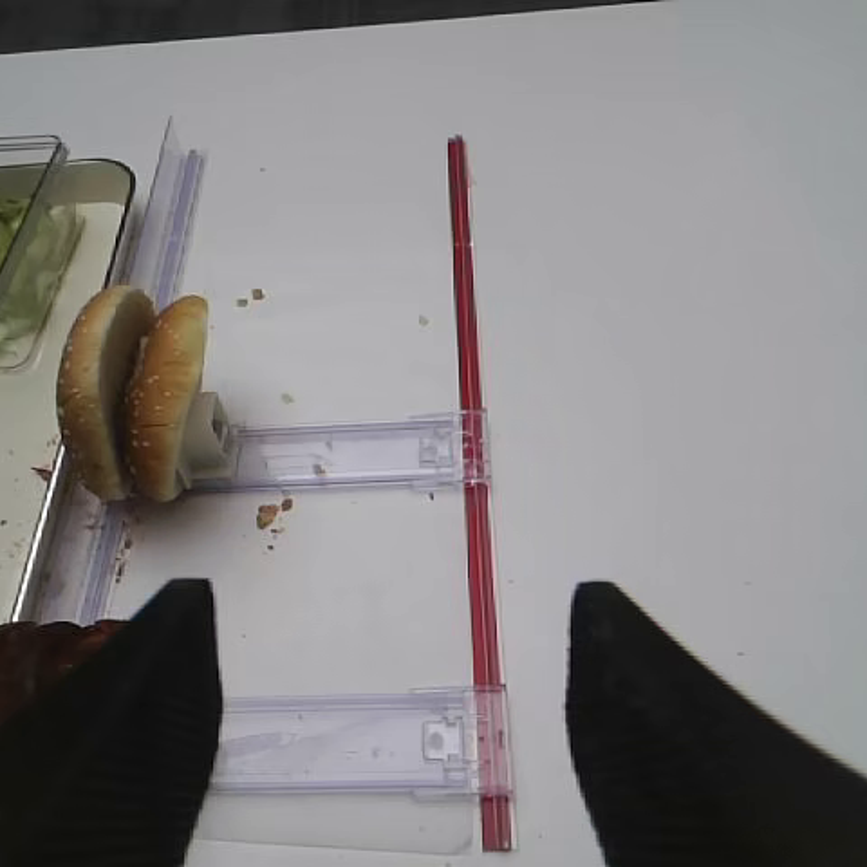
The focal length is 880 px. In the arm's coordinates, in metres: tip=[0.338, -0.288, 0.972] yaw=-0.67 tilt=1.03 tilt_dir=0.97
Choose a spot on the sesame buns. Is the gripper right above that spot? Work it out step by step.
Sesame buns: at (139, 398)
Spot straight below the gripper: below the picture
Offset right in the picture: about -0.111 m
Offset up in the picture: about 0.158 m
Picture right, in the arm's axes = (cos(yaw), sin(yaw)) = (cos(-0.67), sin(-0.67)) = (0.784, -0.621)
Picture up, in the arm's axes = (-sin(yaw), cos(yaw)) = (0.621, 0.784)
Move = offset right * picture right + offset up * picture up = -0.111 * (0.784, -0.621) + 0.158 * (0.621, 0.784) = (0.011, 0.193) m
New position = tip + move = (0.338, -0.288) + (0.011, 0.193) = (0.349, -0.095) m
Length of the move = sqrt(0.011^2 + 0.193^2) = 0.193 m
Lined up (within 0.02 m)? 0.193 >= 0.02, so no
